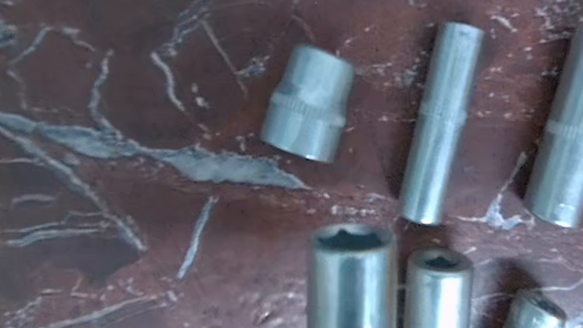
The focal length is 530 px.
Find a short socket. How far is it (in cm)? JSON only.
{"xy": [303, 120], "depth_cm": 11.8}
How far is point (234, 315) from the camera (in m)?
0.140
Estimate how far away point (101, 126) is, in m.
0.130
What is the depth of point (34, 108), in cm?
12.8
